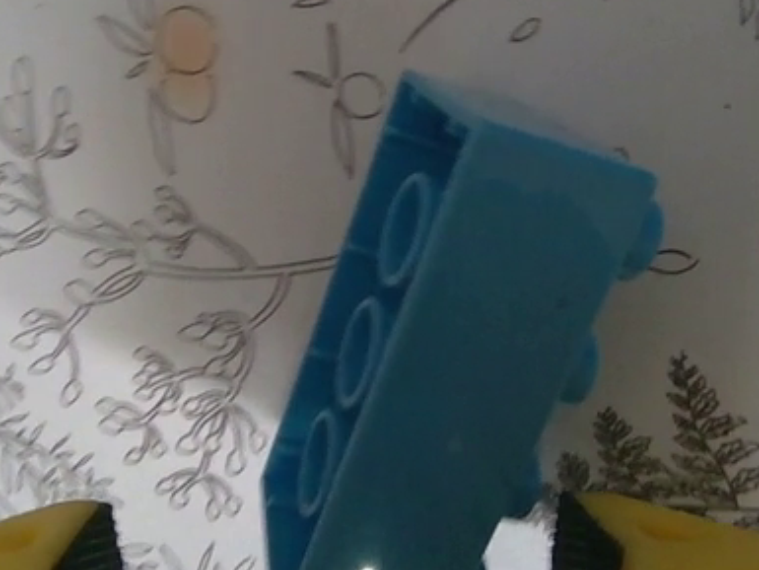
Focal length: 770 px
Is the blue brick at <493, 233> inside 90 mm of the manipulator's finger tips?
Yes
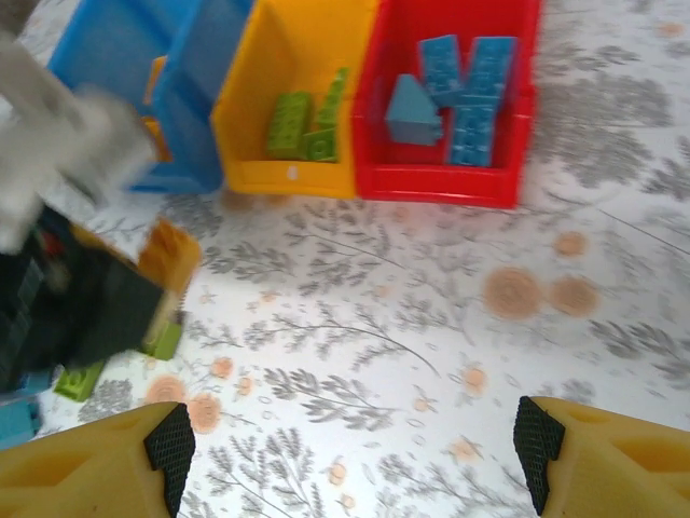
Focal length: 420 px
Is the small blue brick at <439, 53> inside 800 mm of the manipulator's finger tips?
Yes
